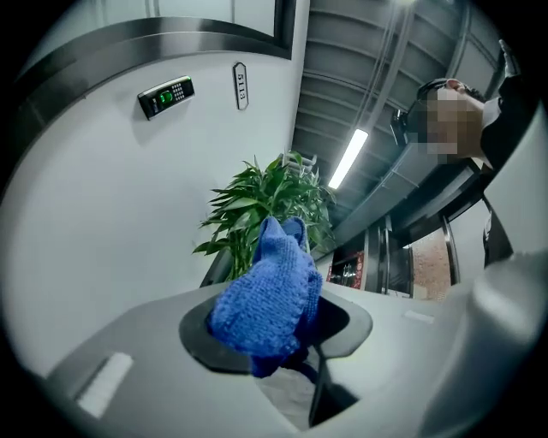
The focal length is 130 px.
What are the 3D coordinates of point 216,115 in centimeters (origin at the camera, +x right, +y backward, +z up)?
(-25.2, -46.9, 45.9)

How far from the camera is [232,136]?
2.112ft

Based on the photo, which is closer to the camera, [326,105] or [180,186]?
[180,186]

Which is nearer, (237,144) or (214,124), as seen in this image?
(214,124)

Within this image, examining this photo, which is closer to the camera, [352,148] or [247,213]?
[247,213]

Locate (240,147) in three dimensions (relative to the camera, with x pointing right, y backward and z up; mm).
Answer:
(-204, -761, 444)

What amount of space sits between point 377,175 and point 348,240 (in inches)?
85.82

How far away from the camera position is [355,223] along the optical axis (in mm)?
2797

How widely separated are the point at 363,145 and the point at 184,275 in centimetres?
242.8

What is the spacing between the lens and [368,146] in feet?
5.427

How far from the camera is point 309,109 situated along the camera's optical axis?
161.8cm

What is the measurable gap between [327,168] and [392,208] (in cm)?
155.7

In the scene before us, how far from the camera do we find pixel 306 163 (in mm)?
2066

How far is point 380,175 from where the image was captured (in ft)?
6.259

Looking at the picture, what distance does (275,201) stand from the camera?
0.593 meters

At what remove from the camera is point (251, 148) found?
2.962ft

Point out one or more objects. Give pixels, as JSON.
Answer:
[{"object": "cloth", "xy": [265, 295]}, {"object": "plant", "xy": [265, 201]}, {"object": "room-number plate", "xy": [241, 85]}]

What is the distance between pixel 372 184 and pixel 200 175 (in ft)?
9.279
